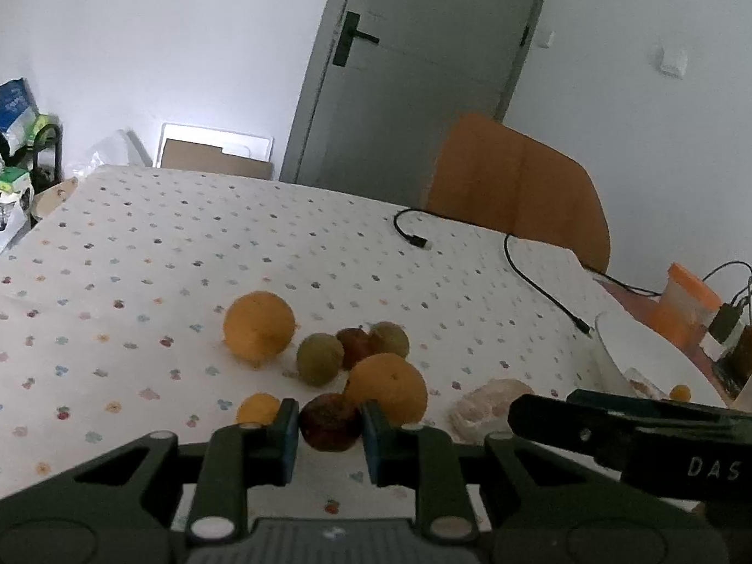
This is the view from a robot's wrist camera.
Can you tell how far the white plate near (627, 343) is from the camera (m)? approximately 0.337 m
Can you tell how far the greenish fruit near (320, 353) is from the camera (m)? approximately 0.211 m
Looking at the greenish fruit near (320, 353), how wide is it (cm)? approximately 2.4 cm
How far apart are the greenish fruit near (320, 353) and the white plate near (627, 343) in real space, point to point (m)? approximately 0.330 m
